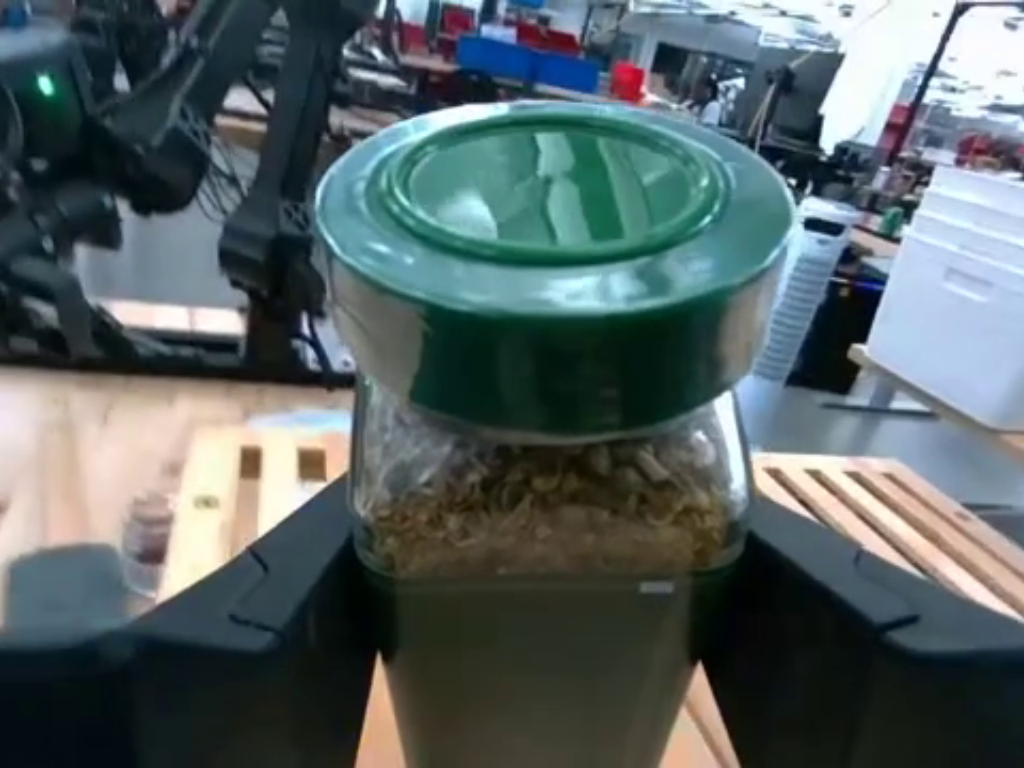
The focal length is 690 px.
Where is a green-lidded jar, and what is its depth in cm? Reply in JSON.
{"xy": [551, 525], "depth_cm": 7.3}
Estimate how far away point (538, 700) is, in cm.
8.6
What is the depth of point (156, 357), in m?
0.678
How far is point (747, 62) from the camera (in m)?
3.991
